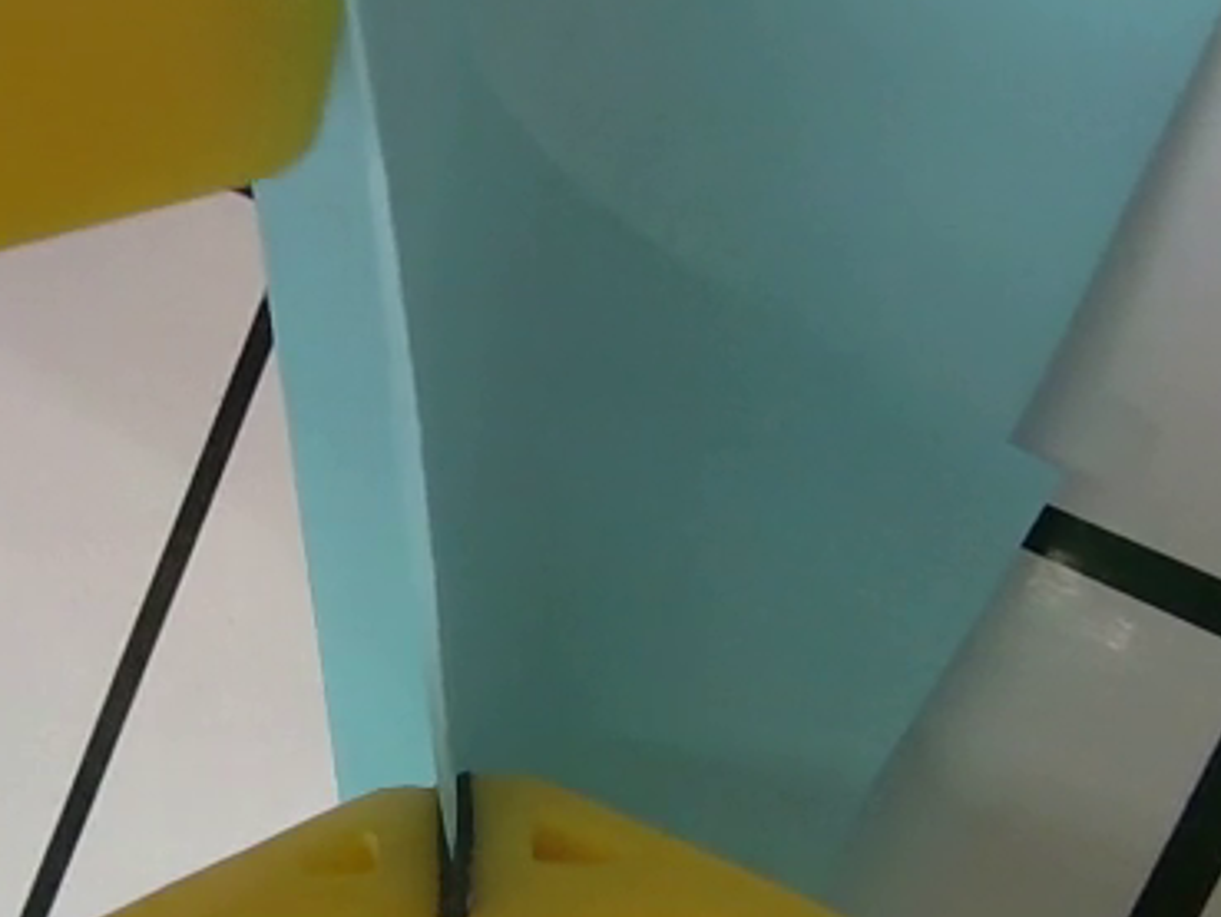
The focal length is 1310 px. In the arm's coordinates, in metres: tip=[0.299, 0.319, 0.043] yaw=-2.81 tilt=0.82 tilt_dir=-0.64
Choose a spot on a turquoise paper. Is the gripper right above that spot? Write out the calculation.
Turquoise paper: at (795, 233)
Going straight down, the gripper lands at: (589, 820)
Error right in the picture ≈ 0.020 m
Error up in the picture ≈ 0.049 m
Picture right, in the arm's axes = (cos(yaw), sin(yaw)) = (cos(-2.81), sin(-2.81)) = (-0.946, -0.326)
Picture up, in the arm's axes = (-sin(yaw), cos(yaw)) = (0.326, -0.946)
Move = error right × picture right + error up × picture up = 0.020 × (-0.946, -0.326) + 0.049 × (0.326, -0.946) = (-0.003, -0.053) m
Target = tip + move = (0.299, 0.319) + (-0.003, -0.053) = (0.296, 0.266) m
Distance to move = √((-0.003)² + (-0.053)²) = 0.053 m
Lined up (within 0.02 m)? 0.053 ≥ 0.02, so no
